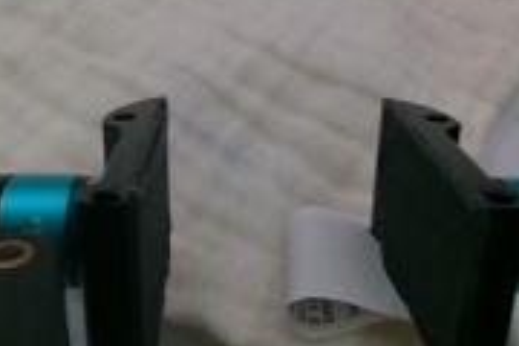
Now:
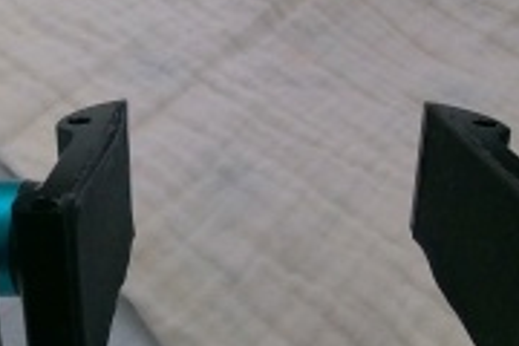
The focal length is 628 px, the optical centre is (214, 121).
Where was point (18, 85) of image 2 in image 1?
out of view
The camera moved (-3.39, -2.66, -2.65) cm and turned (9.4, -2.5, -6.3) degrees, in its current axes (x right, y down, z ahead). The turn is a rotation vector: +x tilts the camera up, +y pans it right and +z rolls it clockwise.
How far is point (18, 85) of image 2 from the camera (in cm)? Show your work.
Match in image 1: out of view, so can't triangulate
Depth by eye ≈ 18.6 cm
